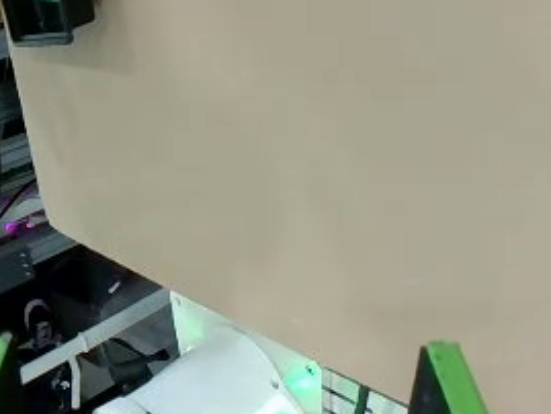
(1) Depth to the spot at <162, 279>, please. Measure in cm. Format: JSON
Solution: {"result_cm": 61.6}
(2) Give me the depth of the spot at <23, 146>. Measure in cm. Format: JSON
Solution: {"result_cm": 171.8}
(3) Along the viewing direction, how far away is the spot at <373, 60>, in cm? Format: JSON
Solution: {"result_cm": 37.7}
(4) Compute the norm of the vector from the spot at <412, 197> to the spot at <375, 97>. Measure in cm. Format: JSON
Solution: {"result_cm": 5.8}
(5) Report the depth value at the spot at <255, 58>. Measure in cm. Format: JSON
Solution: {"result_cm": 43.7}
